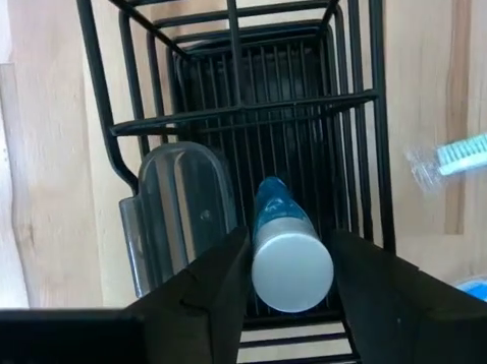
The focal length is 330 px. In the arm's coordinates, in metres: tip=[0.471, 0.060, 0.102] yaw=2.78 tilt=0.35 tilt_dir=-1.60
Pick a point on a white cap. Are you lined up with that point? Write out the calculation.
White cap: at (283, 237)
Where the gripper would land: (292, 241)
Error right in the image ≈ -0.002 m
Error up in the image ≈ 0.005 m
Image right, in the arm's axes = (cos(yaw), sin(yaw)) = (cos(2.78), sin(2.78)) = (-0.935, 0.354)
Image up, in the arm's axes = (-sin(yaw), cos(yaw)) = (-0.354, -0.935)
Move = error right × image right + error up × image up = -0.002 × (-0.935, 0.354) + 0.005 × (-0.354, -0.935) = (0.000, -0.005) m
Target = tip + move = (0.471, 0.060) + (0.000, -0.005) = (0.471, 0.055) m
Length of the move = √(0.000² + (-0.005)²) = 0.005 m
Lined up (within 0.02 m)? 0.005 < 0.02, so yes
